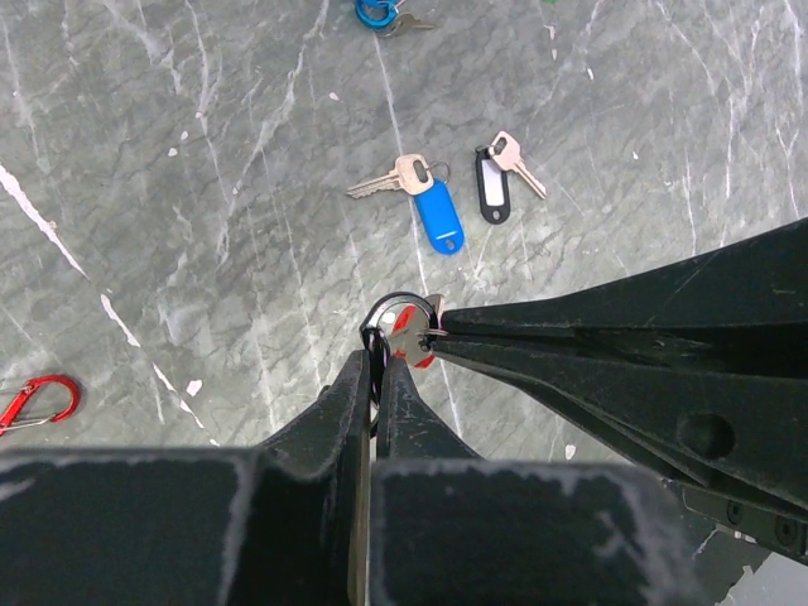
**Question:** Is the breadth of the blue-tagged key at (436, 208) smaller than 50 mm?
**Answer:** yes

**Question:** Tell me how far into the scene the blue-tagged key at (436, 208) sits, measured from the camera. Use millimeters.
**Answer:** about 298 mm

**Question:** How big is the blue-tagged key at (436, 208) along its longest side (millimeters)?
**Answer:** about 40 mm

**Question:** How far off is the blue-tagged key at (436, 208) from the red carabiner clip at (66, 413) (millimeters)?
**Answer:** about 221 mm

